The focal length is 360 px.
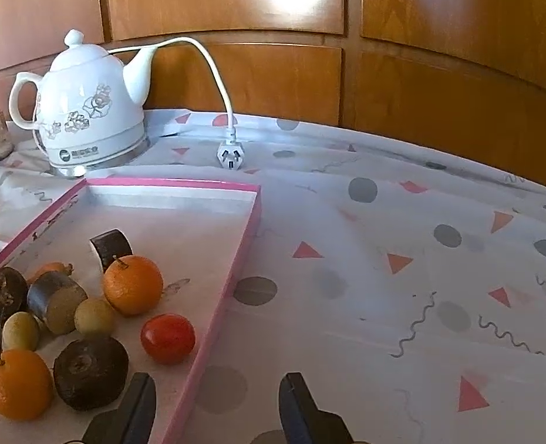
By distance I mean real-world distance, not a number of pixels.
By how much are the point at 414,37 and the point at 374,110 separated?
126 mm

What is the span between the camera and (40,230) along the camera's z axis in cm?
27.1

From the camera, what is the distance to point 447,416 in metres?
0.172

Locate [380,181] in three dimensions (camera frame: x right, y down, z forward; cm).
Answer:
(11.4, -4.5, 36.9)

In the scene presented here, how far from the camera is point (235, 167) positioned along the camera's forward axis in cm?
43.2

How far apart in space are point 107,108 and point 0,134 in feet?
1.001

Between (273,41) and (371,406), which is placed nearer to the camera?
(371,406)

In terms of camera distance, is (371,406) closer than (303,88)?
Yes

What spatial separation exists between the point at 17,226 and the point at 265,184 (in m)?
0.267

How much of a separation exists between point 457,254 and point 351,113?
0.267 m

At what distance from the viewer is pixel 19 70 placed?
565mm

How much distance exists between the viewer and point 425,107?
0.464m

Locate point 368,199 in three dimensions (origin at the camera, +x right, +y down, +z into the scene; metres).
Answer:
(0.101, -0.025, 0.371)

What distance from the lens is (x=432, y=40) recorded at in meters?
0.414

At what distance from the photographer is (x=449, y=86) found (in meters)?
0.439

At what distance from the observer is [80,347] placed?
0.164 metres

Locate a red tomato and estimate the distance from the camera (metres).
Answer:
(167, 337), 0.177 metres

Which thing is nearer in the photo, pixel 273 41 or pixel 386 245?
pixel 386 245
